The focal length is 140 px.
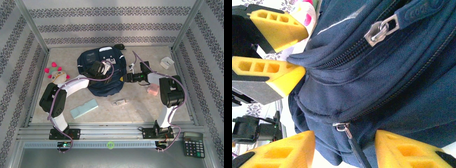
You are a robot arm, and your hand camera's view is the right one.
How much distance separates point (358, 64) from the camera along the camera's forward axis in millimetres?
85

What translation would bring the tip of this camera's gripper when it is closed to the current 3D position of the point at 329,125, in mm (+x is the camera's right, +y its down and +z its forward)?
(-11, -6, 8)

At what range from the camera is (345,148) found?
9.8 centimetres

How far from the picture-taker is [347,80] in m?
0.090

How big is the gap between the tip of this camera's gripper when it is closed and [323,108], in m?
0.026

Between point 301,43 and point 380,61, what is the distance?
547 millimetres

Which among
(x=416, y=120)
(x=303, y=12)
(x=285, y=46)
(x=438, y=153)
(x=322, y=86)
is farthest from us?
(x=303, y=12)

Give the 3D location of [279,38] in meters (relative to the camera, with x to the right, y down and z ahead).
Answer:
(-0.083, -0.061, 0.177)

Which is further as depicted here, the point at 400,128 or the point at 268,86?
the point at 268,86

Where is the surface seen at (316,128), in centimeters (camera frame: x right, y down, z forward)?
(-2.4, 3.8, 12.0)

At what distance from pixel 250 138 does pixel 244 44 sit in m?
0.395

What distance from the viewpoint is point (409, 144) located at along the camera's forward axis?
0.232 ft

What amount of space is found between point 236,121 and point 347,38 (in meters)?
0.511

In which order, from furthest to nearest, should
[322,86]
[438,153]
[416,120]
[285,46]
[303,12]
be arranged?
[303,12] → [285,46] → [322,86] → [416,120] → [438,153]

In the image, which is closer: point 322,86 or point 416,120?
point 416,120

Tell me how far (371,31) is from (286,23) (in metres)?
0.126

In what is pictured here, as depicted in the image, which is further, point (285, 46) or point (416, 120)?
point (285, 46)

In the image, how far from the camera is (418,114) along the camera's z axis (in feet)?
0.266

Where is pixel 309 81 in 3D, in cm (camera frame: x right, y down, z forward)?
(-3.4, -0.4, 13.3)

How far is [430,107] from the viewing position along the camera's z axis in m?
0.079

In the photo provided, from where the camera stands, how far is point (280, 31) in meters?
0.167

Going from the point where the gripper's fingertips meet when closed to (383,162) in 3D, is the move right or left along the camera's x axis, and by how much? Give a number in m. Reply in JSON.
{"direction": "right", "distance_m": 0.021}

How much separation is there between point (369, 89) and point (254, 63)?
109mm

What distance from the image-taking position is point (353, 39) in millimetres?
82

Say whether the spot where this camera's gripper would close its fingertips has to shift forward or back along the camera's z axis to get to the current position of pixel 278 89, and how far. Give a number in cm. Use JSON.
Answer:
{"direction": "forward", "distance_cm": 3.8}

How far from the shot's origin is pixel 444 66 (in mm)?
76

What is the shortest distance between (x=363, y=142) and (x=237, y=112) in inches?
33.27
